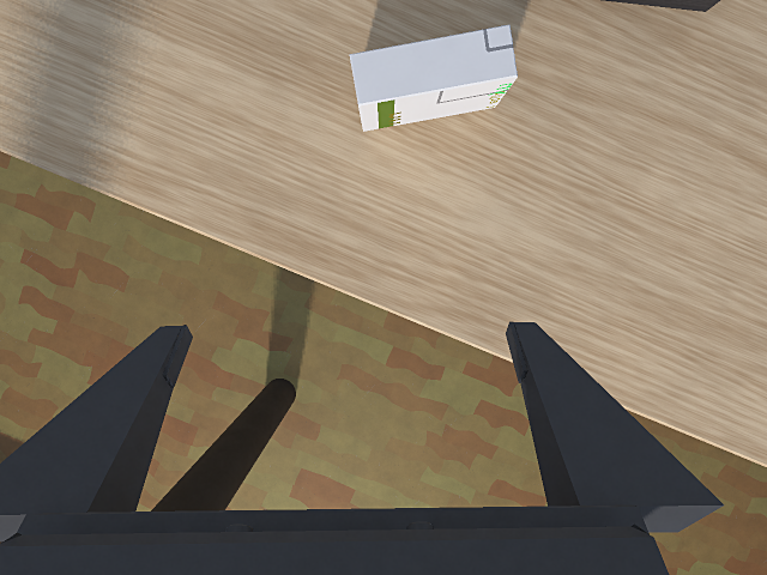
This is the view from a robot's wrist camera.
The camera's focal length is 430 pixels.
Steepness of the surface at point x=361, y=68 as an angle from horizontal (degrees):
0
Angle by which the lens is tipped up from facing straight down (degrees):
4
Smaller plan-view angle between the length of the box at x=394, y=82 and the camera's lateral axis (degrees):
10
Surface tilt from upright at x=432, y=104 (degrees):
0
